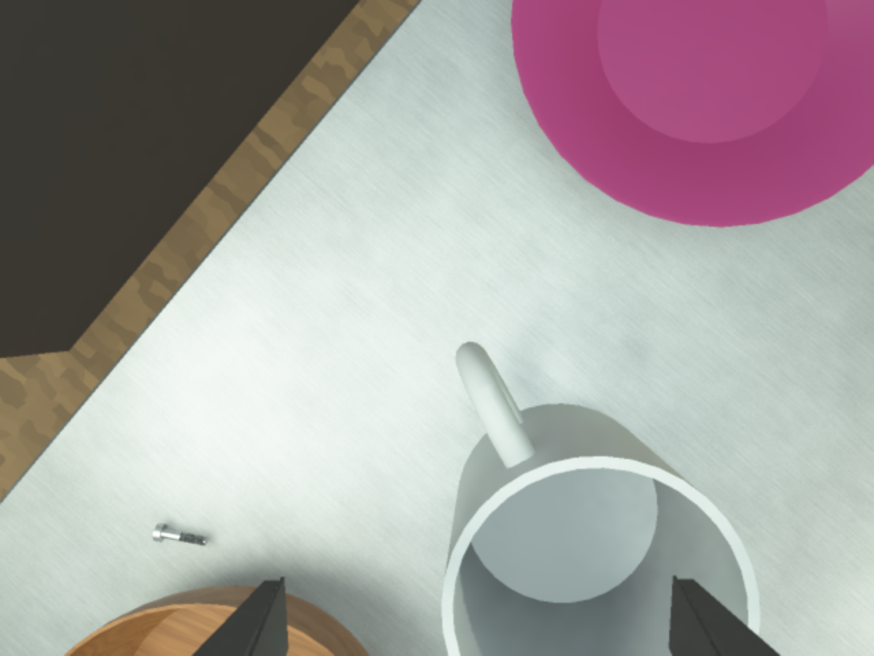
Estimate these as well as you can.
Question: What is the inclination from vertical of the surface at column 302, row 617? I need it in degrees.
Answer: 9 degrees

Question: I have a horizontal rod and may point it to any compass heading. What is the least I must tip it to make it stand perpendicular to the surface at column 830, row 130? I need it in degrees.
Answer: 68 degrees

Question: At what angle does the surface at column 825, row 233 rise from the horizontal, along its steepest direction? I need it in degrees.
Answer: 0 degrees

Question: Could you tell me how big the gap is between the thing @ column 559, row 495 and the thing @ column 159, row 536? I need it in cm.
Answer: 11 centimetres

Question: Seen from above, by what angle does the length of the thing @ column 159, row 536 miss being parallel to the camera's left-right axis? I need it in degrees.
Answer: 10 degrees

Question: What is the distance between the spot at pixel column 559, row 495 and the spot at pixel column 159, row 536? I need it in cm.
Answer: 17 centimetres

